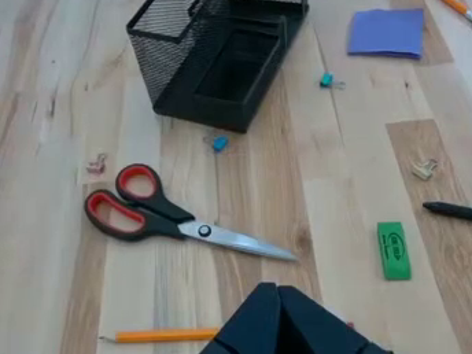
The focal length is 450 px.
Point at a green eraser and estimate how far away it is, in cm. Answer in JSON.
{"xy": [390, 229], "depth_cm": 36.0}
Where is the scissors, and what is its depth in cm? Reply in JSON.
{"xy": [163, 220], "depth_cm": 38.7}
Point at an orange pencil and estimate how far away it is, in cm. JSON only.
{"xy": [460, 7], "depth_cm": 49.6}
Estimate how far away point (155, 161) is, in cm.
43.2
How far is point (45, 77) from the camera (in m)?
0.52
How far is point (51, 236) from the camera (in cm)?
39.8
